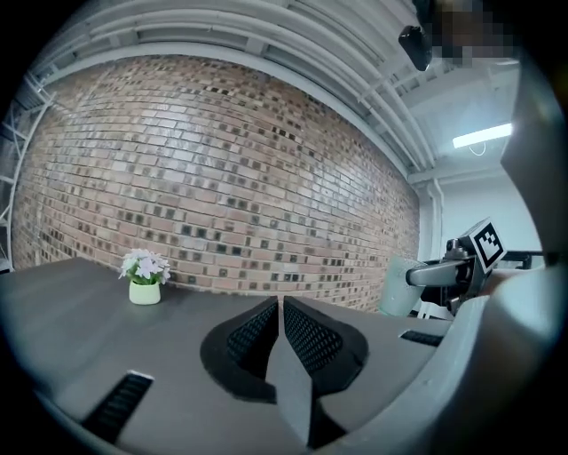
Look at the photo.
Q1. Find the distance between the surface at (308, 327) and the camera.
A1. 6.9 cm

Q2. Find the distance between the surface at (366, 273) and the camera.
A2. 111.5 cm

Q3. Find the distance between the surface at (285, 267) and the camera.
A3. 77.4 cm

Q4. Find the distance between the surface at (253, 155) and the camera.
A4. 70.0 cm

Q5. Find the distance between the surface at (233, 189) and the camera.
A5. 65.9 cm

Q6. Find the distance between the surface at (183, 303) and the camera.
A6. 43.0 cm

